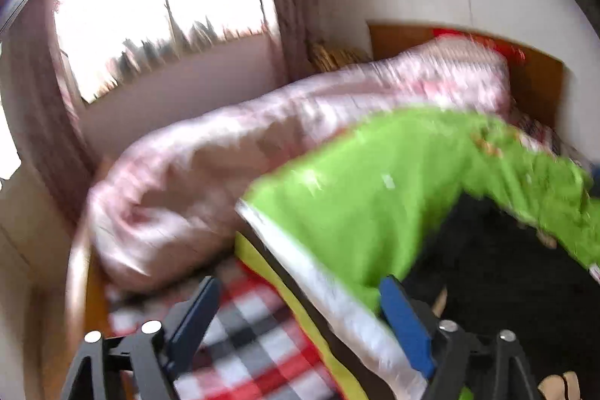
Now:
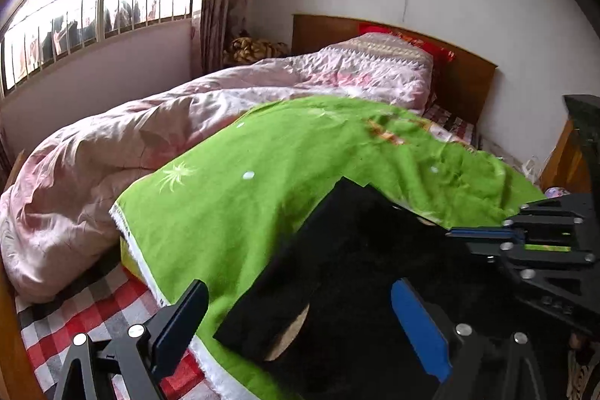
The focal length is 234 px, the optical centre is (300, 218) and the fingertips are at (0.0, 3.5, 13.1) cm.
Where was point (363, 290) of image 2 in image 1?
[486, 277]
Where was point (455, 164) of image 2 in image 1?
[543, 171]
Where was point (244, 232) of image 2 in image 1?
[393, 228]
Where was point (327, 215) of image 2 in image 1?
[457, 217]
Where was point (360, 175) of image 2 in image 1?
[475, 181]
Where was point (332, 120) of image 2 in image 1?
[444, 132]
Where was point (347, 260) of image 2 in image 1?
[474, 252]
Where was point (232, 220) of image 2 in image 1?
[380, 218]
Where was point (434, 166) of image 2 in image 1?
[528, 173]
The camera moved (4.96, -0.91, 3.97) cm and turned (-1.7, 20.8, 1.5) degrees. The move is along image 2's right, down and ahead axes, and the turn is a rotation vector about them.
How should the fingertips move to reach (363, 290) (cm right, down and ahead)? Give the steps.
Match in image 1: (486, 277)
Lens distortion: too large to triangulate
Depth by eye ≈ 13.8 cm
Right of the camera ≈ 4.0 cm
Down from the camera ≈ 4.5 cm
From the fingertips = (right, down, depth) − fingertips = (4.0, 4.5, 13.8) − (0.0, 3.5, 13.1) = (4.0, 1.0, 0.7) cm
Would closing now pinch that exact spot? maybe
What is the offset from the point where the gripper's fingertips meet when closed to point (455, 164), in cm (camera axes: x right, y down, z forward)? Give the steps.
Match in image 1: (543, 171)
Lens distortion: too large to triangulate
Depth by eye ≈ 25.2 cm
Right of the camera ≈ 20.4 cm
Down from the camera ≈ -7.2 cm
From the fingertips = (right, down, depth) − fingertips = (20.4, -7.2, 25.2) − (0.0, 3.5, 13.1) = (20.4, -10.7, 12.1) cm
Would closing now pinch that exact spot? no
